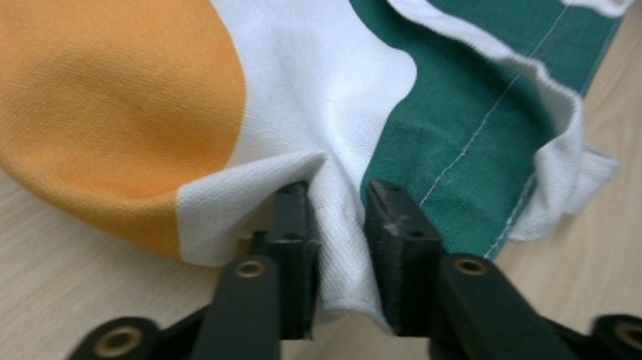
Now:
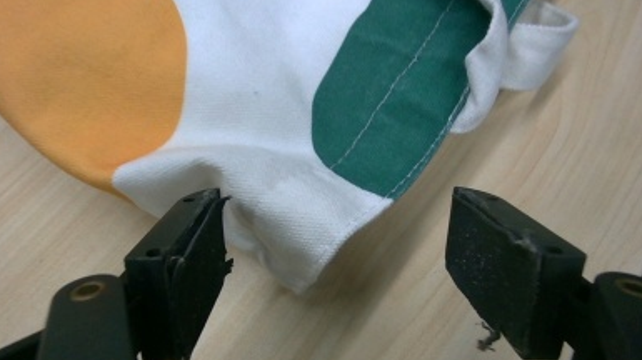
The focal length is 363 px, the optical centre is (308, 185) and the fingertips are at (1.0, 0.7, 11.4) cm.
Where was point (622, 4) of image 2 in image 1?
[622, 148]
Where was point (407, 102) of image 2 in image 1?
[456, 198]
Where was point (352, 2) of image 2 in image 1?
[391, 89]
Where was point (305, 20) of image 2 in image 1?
[339, 108]
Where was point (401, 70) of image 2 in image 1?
[447, 163]
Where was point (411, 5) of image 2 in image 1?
[454, 99]
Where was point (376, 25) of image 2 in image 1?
[418, 112]
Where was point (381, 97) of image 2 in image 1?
[424, 191]
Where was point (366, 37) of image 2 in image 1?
[408, 123]
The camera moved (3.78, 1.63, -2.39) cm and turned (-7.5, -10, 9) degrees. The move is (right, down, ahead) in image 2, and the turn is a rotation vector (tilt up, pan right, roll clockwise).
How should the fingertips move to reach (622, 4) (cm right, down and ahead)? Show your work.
Same point in image 1: (622, 148)
Lens distortion: small
Corrected for the turn = (622, 148) rotated by (7.5, 10, -9) degrees = (752, 20)
Parallax in x = 752 - 622 = 130 px
Pixels from centre = 752 - 308 = 444 px
Depth = (focal length * move right - pixels from centre * move ahead) / parallax = (363 * 3.78 - 444 * (-2.39)) / 130 = (1372.14 - (-1061.16)) / 130 = 2433.3 / 130 = 18.7 cm
Right of the camera = (x - centre x) * depth / focal length = (622 - 308) * 18.7 / 363 = 16.2 cm
Down from the camera = (y - centre y) * depth / focal length = (4 - 185) * 18.7 / 363 = -9.3 cm
Offset = (right, down, depth) - fingertips = (16.2, -9.3, 18.7) - (1.0, 0.7, 11.4) = (15.2, -10.0, 7.3) cm
Between the fingers? no
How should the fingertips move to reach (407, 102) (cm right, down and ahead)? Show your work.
Same point in image 1: (456, 198)
Lens distortion: small
Corrected for the turn = (456, 198) rotated by (7.5, 10, -9) degrees = (534, 118)
Parallax in x = 534 - 407 = 127 px
Pixels from centre = 534 - 308 = 226 px
Depth = (focal length * move right - pixels from centre * move ahead) / parallax = (363 * 3.78 - 226 * (-2.39)) / 127 = (1372.14 - (-540.14)) / 127 = 1912.28 / 127 = 15.1 cm
Right of the camera = (x - centre x) * depth / focal length = (407 - 308) * 15.1 / 363 = 4.1 cm
Down from the camera = (y - centre y) * depth / focal length = (102 - 185) * 15.1 / 363 = -3.5 cm
Offset = (right, down, depth) - fingertips = (4.1, -3.5, 15.1) - (1.0, 0.7, 11.4) = (3.1, -4.2, 3.7) cm
Between the fingers? no
